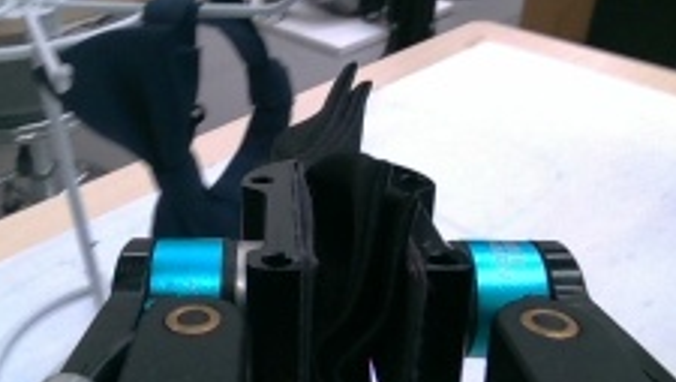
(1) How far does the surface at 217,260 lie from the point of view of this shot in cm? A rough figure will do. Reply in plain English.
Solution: 9 cm.
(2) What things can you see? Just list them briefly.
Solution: Black and blue gripper, dark fabric, white wire frame, table.
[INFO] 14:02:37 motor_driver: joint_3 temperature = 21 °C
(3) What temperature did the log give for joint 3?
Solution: The log gave 21 °C for joint 3.
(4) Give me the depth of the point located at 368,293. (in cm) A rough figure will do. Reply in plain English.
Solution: Depth: 10 cm.
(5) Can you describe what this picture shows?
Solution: A black gripper with shiny blue parts holds folded dark material above a white table with a wooden edge, with dark blue fabric hanging on a white wire frame at the left.
